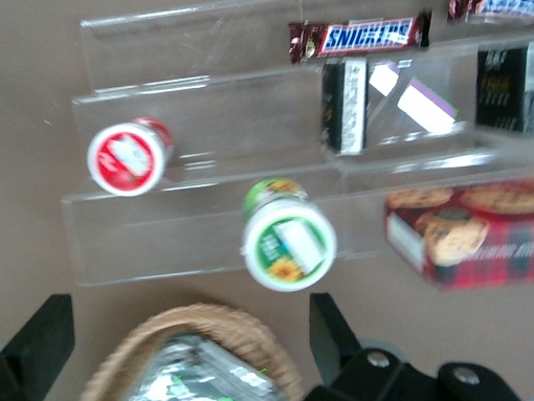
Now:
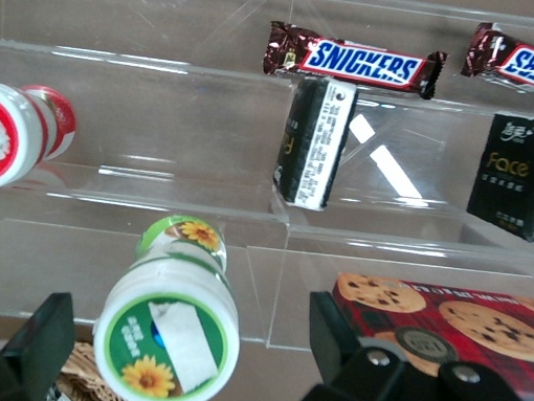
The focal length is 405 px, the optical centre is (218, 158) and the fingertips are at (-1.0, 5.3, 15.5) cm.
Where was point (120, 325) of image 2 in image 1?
[260, 242]
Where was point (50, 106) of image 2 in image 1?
[154, 129]
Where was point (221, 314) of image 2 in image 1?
[319, 222]
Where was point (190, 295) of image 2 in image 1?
[298, 215]
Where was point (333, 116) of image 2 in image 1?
[354, 86]
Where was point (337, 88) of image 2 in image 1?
[352, 64]
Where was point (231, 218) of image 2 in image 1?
[301, 173]
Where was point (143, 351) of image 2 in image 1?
[279, 253]
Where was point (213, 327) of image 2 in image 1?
[316, 231]
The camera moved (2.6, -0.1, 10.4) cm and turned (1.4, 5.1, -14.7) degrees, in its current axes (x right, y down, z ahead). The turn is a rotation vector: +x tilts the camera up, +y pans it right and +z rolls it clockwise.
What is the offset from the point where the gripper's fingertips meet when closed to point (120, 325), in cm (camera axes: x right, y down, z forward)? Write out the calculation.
Same point in image 1: (260, 242)
Lens distortion: small
With the camera's turn undone = (260, 242) rotated by (-1.4, -5.1, 14.7) degrees = (200, 255)
Disparity in x = 200 - 120 = 80 px
Pixels from centre = 200 - 218 = -18 px
Depth = (focal length × move right - pixels from centre × move ahead) / disparity = (405 × 2.6 - (-18) × 10.4) / 80 = (1053 - (-187.2)) / 80 = 1240.2 / 80 = 15.5 cm
Right of the camera = (x - centre x) × depth / focal length = (120 - 218) × 15.5 / 405 = -3.8 cm
Down from the camera = (y - centre y) × depth / focal length = (325 - 158) × 15.5 / 405 = 6.4 cm
From the fingertips = (right, down, depth) - fingertips = (-3.8, 6.4, 15.5) - (-1.0, 5.3, 15.5) = (-2.8, 1.1, 0.0) cm
If I closed now, would that point be between the fingertips? maybe
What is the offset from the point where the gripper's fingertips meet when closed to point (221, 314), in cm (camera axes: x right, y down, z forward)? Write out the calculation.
Same point in image 1: (319, 222)
Lens distortion: small
With the camera's turn undone = (319, 222) rotated by (-1.4, -5.1, 14.7) degrees = (262, 250)
Disparity in y = 250 - 314 = -64 px
Pixels from centre = 250 - 158 = 92 px
Depth = (focal length × move down - pixels from centre × move ahead) / disparity = (405 × (-0.1) - 92 × 10.4) / (-64) = (-40.5 - 956.8) / (-64) = -997.3 / (-64) = 15.6 cm
Right of the camera = (x - centre x) × depth / focal length = (221 - 218) × 15.6 / 405 = 0.1 cm
Down from the camera = (y - centre y) × depth / focal length = (314 - 158) × 15.6 / 405 = 6.0 cm
From the fingertips = (right, down, depth) - fingertips = (0.1, 6.0, 15.6) - (-1.0, 5.3, 15.5) = (1.1, 0.7, 0.1) cm
If I closed now, would that point be between the fingertips? yes
